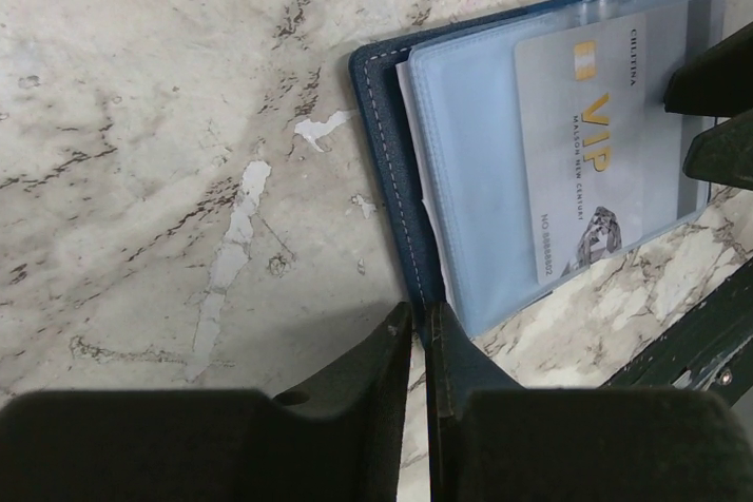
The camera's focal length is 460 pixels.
How long is the pale grey credit card (inches)?
Answer:
Around 3.3 inches long.
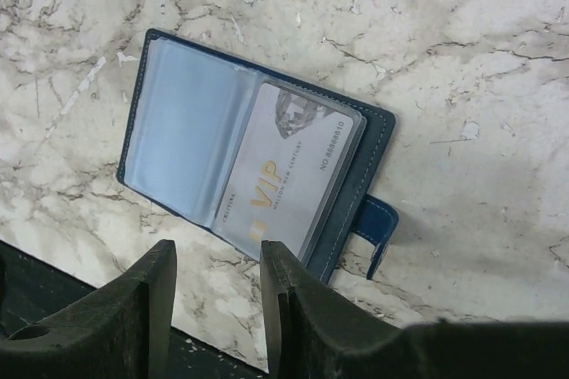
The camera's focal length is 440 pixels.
How long is the pale grey VIP card (inches)?
Answer:
Around 3.6 inches long.
